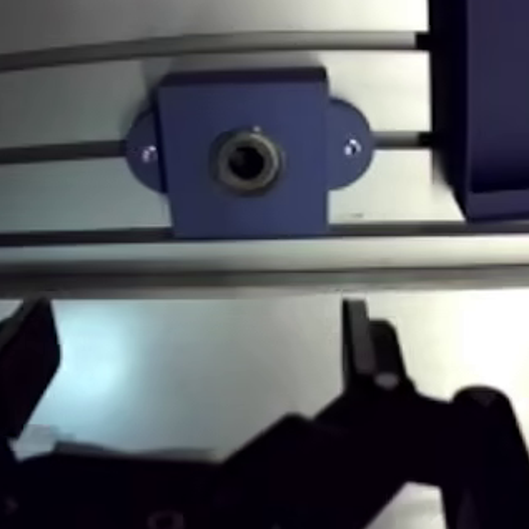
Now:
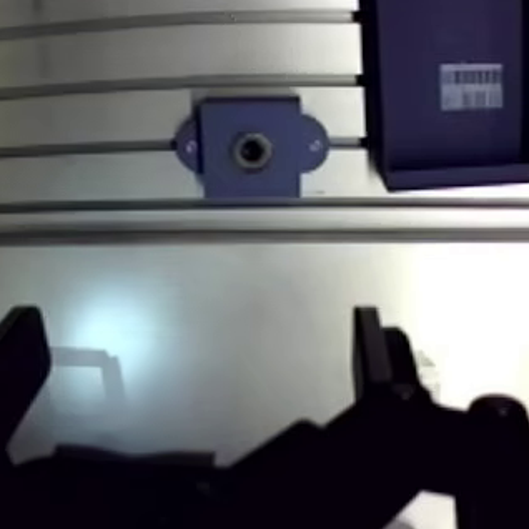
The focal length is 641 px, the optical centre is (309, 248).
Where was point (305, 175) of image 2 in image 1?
[334, 194]
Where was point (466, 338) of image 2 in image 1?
out of view
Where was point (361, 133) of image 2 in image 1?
[424, 127]
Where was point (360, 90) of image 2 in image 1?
[423, 57]
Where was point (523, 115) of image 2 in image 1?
out of view
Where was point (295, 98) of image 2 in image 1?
[318, 72]
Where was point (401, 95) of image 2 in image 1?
[493, 68]
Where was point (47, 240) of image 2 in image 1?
out of view
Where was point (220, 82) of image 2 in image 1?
[194, 47]
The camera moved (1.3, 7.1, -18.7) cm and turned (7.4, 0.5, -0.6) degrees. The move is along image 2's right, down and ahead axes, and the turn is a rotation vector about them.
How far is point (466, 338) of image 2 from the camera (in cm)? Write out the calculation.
Match in image 1: out of view, so can't triangulate
Depth ~ 56.1 cm
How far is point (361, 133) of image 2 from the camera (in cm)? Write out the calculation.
Match in image 1: (424, 127)
Lens distortion: small
Without the rotation = (424, 127) rotated by (-7.4, -0.5, 0.6) degrees = (417, 212)
Parallax in y = 212 - 133 = 79 px
Pixels from centre = 212 - 248 = -36 px
Depth = (focal length * move down - pixels from centre * move ahead) / parallax = (641 * 7.1 - (-36) * (-18.7)) / 79 = (4551.1 - 673.2) / 79 = 3877.9 / 79 = 49.1 cm
